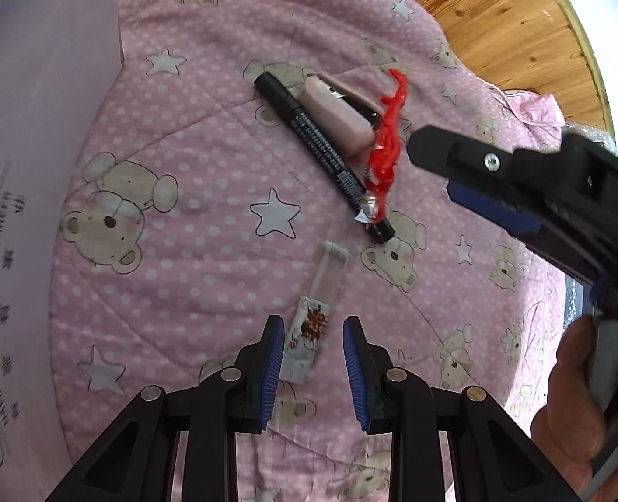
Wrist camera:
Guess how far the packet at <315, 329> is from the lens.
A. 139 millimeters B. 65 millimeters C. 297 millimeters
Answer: A
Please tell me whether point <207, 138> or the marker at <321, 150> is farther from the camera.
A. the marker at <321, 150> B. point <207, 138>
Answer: A
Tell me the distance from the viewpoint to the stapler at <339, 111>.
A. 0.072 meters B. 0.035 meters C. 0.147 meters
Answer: C
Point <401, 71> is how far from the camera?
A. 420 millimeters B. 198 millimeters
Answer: B
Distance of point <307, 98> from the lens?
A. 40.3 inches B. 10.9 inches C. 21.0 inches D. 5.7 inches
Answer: D
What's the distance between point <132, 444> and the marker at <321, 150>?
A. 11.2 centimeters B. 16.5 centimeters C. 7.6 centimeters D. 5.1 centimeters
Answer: B
